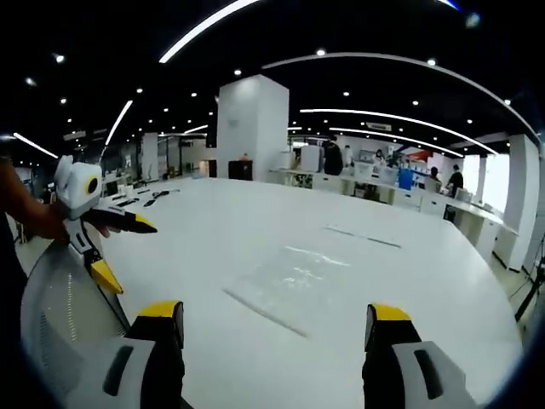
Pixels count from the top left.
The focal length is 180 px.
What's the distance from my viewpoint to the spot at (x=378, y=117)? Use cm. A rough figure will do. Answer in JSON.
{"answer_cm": 349}
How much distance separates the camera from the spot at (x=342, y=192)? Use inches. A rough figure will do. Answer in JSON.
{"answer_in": 90}
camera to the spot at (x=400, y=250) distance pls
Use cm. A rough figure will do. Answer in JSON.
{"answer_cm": 44}
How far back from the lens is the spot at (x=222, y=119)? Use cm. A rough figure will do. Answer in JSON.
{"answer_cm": 266}
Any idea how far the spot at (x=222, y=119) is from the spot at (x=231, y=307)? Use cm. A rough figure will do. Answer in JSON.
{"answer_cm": 312}
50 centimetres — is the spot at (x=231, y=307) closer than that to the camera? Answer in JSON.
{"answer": true}
